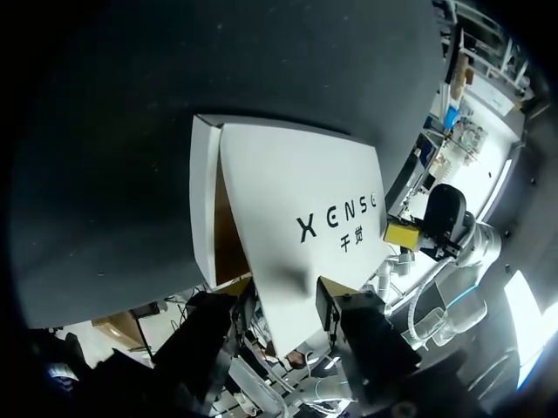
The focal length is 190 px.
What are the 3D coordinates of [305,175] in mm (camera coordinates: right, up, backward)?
(12, 26, -117)

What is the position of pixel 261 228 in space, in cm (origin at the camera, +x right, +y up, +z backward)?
(-1.3, -0.7, -9.4)

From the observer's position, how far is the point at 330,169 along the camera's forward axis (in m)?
0.137

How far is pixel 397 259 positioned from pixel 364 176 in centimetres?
142.4

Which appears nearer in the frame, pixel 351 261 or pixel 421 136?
pixel 351 261

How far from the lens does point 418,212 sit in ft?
11.053

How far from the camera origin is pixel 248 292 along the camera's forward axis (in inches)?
3.88

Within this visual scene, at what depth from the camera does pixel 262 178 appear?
95mm

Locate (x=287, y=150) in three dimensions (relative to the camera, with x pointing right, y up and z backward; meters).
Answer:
(0.000, 0.039, -0.106)

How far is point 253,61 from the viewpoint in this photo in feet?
0.288

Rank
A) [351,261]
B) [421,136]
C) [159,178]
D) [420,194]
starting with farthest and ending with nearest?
[420,194] > [421,136] > [351,261] > [159,178]

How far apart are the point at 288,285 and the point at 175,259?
12.0 centimetres

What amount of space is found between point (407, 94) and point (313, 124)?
0.928 ft

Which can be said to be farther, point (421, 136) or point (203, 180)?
point (421, 136)

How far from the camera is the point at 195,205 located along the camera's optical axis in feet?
0.387

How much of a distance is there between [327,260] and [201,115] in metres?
0.132

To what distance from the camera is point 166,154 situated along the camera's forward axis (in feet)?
0.309

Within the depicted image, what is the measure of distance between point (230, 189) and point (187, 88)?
2.70 inches

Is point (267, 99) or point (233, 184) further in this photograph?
point (267, 99)

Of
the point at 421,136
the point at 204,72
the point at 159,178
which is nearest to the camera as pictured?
the point at 204,72

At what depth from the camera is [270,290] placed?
0.098 m

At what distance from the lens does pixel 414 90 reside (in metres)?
0.261

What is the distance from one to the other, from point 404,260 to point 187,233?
150.2 cm
